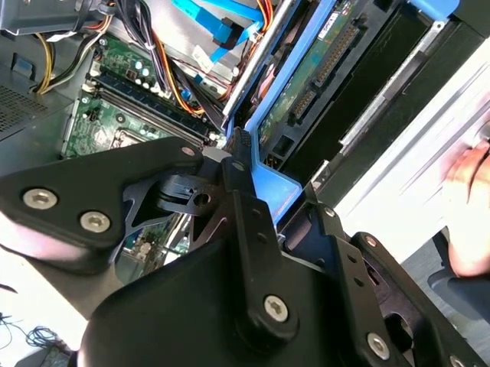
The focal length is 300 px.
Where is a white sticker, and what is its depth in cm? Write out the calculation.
Pixel: (200, 55)
Opposite edges: (194, 49), (210, 69)
Span in the image = √((210 - 194)² + (69 - 49)²) = 26 px
Real span ≈ 2.5 cm
Distance = focal length · real span / span in the image = 300 · 2.5 / 26 = 28.8 cm
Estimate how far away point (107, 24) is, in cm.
30.0
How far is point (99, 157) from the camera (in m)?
0.086
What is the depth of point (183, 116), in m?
0.342
